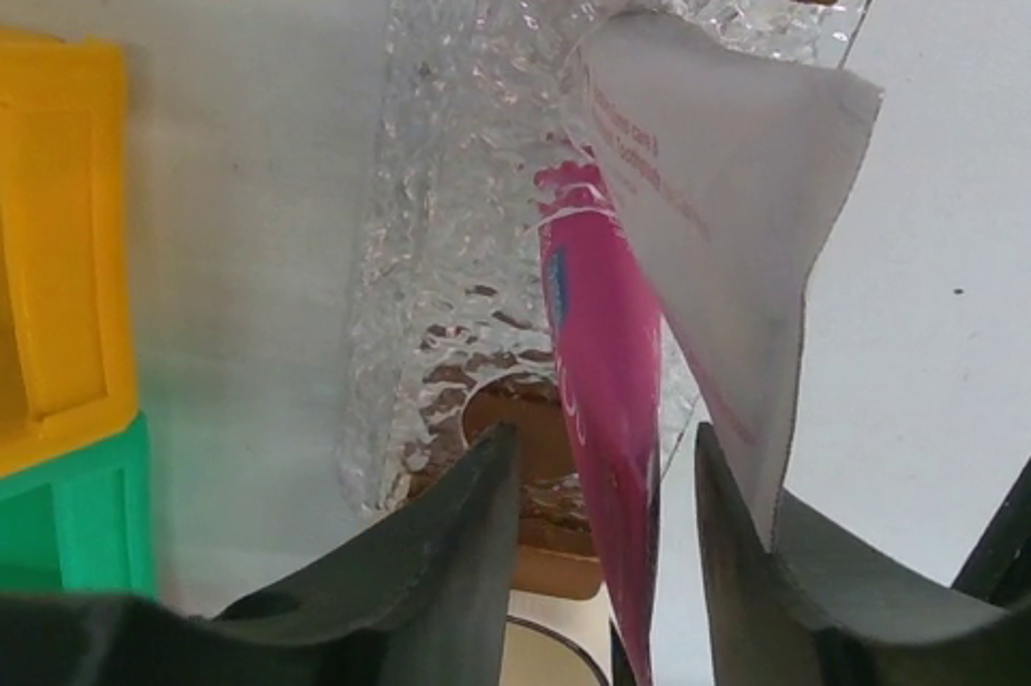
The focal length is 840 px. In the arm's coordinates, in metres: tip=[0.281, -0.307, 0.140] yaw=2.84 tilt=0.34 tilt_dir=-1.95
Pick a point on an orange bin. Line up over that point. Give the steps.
Orange bin: at (31, 376)
Where the gripper would land: (605, 419)
Gap right in the image ≈ -0.159 m
Gap up in the image ≈ -0.038 m, ignoring height (the point only appears above the landing spot because of the viewpoint)
Image right, in the arm's axes = (cos(yaw), sin(yaw)) = (cos(2.84), sin(2.84)) = (-0.955, 0.297)
Image up, in the arm's axes = (-sin(yaw), cos(yaw)) = (-0.297, -0.955)
Move = gap right × image right + gap up × image up = -0.159 × (-0.955, 0.297) + (-0.038) × (-0.297, -0.955) = (0.163, -0.011) m
New position = tip + move = (0.281, -0.307) + (0.163, -0.011) = (0.444, -0.318) m
Length of the move = √(0.163² + (-0.011)²) = 0.163 m
Lined up before the move (within 0.02 m)? 0.163 ≥ 0.02, so no
